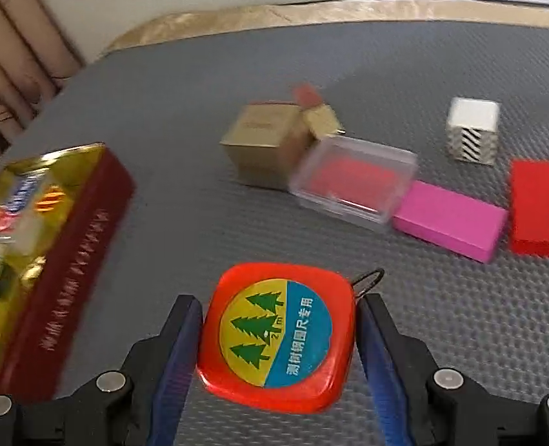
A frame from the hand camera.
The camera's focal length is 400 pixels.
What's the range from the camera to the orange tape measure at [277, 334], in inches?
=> Maybe 4 inches.
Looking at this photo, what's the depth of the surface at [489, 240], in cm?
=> 19 centimeters, roughly.
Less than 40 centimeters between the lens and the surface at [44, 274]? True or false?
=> True
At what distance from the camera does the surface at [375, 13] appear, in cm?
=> Approximately 39 centimeters.
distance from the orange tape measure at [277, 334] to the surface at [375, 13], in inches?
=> I get 16 inches.
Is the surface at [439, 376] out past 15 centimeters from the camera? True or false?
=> False
